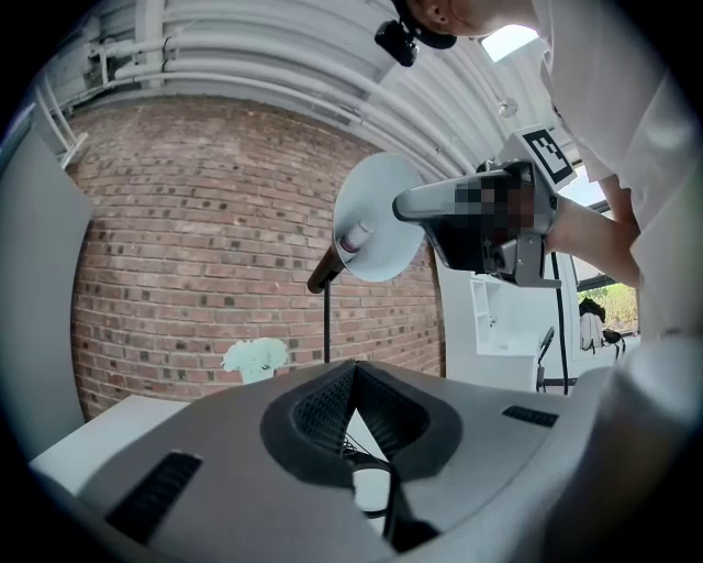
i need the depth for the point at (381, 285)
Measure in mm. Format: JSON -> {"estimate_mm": 985}
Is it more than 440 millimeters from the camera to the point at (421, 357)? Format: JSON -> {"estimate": true}
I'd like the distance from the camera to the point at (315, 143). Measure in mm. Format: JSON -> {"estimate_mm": 952}
